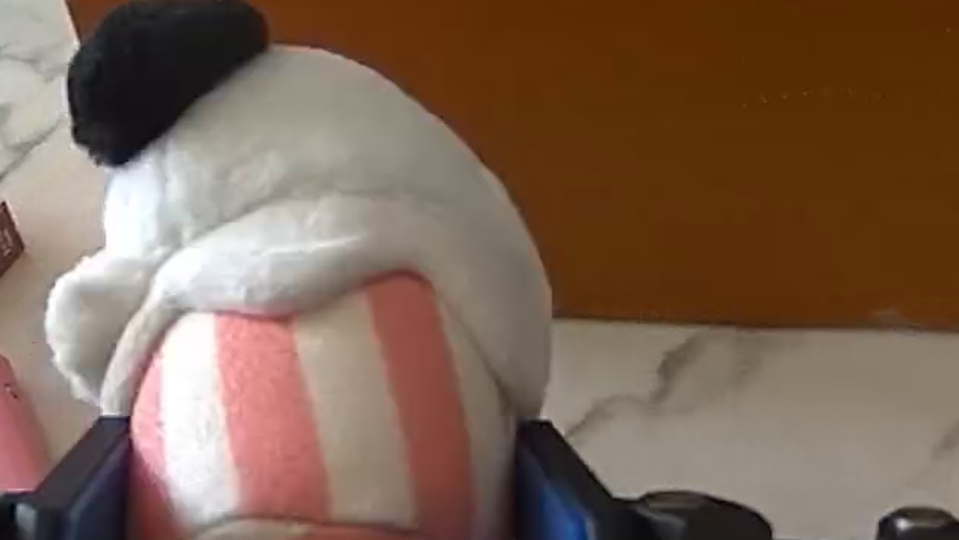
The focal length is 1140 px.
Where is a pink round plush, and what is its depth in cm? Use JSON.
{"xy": [316, 484], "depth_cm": 11.1}
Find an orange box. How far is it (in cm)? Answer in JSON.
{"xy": [921, 136], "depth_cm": 25.8}
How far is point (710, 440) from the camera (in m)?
0.291
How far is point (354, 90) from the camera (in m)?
0.143
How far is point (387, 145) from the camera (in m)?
0.137
